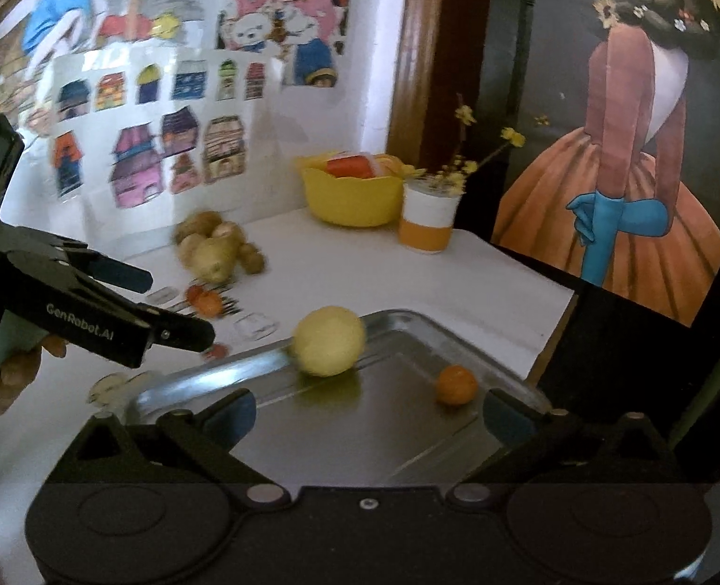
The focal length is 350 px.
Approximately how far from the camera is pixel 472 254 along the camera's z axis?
1.749 feet

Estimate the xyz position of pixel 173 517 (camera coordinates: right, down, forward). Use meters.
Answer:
(-0.031, 0.036, 0.043)

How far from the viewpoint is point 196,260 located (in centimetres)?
36.7

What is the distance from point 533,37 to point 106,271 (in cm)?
85.5

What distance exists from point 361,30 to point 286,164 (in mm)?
314

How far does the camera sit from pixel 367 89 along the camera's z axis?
629mm

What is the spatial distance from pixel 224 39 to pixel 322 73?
204 millimetres

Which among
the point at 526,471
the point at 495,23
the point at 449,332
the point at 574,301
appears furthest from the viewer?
the point at 495,23

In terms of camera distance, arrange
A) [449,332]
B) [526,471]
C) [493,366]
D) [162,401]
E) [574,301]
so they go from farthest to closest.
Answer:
[574,301] → [449,332] → [493,366] → [162,401] → [526,471]

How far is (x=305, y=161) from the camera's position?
0.587 metres

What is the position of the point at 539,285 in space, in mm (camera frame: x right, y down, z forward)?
(262, -12, 470)

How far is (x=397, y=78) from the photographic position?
57.3cm

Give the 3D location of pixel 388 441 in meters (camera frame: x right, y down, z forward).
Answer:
(0.020, 0.104, 0.230)

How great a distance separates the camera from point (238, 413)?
0.109 metres

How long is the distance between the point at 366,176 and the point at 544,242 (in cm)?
48.8

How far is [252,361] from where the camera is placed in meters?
0.279

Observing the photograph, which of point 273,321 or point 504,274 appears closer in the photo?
point 273,321

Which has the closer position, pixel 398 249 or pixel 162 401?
pixel 162 401

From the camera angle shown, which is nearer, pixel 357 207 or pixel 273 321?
pixel 273 321

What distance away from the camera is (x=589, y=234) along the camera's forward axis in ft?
2.194

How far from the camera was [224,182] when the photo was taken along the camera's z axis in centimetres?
49.5

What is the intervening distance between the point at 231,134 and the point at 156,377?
374 millimetres

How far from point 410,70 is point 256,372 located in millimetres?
572
